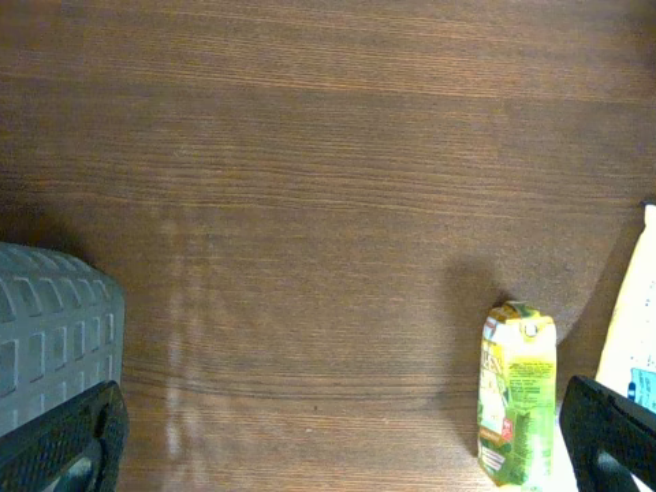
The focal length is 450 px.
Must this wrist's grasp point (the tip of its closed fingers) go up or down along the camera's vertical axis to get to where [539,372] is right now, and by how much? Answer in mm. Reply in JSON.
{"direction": "down", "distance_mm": 59}

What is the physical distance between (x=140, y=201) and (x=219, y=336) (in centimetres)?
13.5

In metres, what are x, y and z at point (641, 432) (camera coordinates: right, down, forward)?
(0.051, 0.030, 0.069)

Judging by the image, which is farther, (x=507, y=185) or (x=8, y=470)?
(x=507, y=185)

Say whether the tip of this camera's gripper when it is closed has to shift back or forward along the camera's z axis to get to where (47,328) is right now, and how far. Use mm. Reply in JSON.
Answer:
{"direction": "forward", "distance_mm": 160}

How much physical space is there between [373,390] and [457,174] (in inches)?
7.84

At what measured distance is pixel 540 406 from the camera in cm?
31.2

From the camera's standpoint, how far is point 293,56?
388 mm

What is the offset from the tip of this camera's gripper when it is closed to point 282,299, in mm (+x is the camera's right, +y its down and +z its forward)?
(-42, 12, 287)

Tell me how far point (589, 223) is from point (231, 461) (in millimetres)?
370

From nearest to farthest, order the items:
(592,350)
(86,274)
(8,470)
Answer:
(8,470) < (86,274) < (592,350)

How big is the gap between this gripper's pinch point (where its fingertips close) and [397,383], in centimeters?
29.9

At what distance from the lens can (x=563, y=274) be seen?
37.4 cm

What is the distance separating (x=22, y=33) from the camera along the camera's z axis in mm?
398

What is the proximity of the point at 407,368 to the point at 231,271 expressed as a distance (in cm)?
17.2

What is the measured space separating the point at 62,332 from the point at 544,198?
375 mm

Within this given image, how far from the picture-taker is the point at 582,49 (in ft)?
1.24

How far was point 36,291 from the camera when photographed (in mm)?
254

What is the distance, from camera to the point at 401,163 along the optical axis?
0.38 metres

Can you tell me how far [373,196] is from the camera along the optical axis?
382mm

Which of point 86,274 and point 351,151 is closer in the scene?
point 86,274

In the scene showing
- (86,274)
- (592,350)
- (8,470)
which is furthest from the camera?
(592,350)

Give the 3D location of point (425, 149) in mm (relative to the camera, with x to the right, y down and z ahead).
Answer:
(85, -84, 382)

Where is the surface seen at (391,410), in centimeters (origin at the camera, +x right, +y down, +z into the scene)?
(5.4, 14.1, 37.6)

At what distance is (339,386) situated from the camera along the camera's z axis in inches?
14.89

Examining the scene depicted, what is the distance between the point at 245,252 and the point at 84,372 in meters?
0.15
